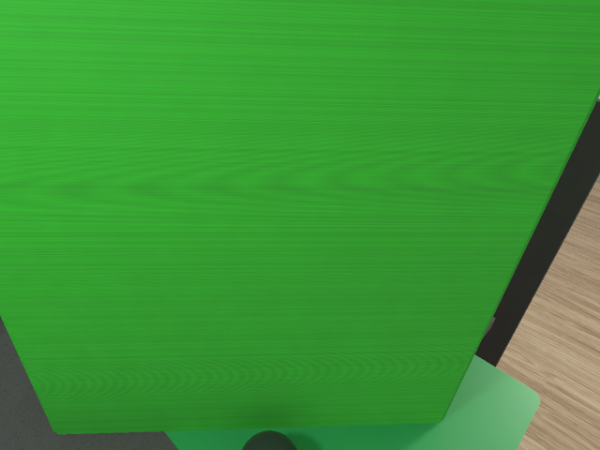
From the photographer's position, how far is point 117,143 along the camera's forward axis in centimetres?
28.1

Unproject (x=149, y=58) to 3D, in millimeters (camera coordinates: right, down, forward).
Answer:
(-95, -104, 253)

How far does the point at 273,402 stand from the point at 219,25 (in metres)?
0.394

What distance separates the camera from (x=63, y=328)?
37.3cm

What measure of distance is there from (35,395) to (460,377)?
1.703 ft

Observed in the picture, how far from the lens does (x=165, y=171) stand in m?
0.297

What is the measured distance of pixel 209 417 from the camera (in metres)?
0.476

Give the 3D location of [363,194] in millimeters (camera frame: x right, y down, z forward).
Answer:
(49, -24, 329)

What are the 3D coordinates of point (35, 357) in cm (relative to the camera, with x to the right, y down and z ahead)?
(-26.2, 13.1, 39.0)

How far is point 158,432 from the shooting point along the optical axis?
482 millimetres

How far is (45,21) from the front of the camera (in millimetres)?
234

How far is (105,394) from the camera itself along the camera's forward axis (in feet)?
1.420

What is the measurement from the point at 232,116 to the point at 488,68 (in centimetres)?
17.3

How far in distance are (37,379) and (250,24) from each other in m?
0.403

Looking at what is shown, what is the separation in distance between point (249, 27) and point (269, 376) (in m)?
0.343

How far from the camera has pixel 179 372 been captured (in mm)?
426

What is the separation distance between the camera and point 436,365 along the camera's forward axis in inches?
18.21
